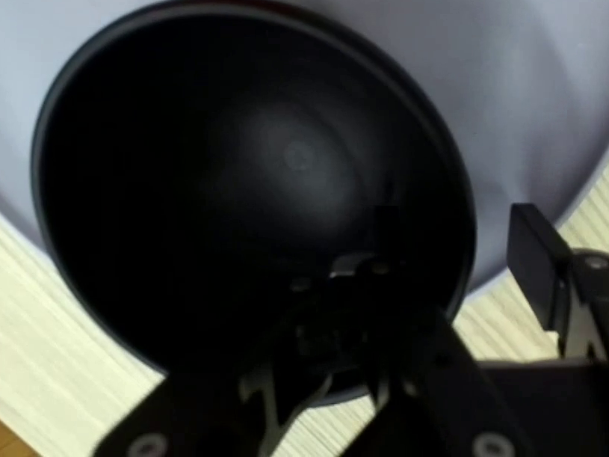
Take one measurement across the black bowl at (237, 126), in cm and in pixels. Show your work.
Physical size ≈ 11.4 cm
Edges: (38, 215), (447, 130)
Size in the image = sqrt((447 - 38)^2 + (215 - 130)^2) = 418 px
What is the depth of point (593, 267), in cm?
12.7
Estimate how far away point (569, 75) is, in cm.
17.3
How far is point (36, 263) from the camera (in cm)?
25.2
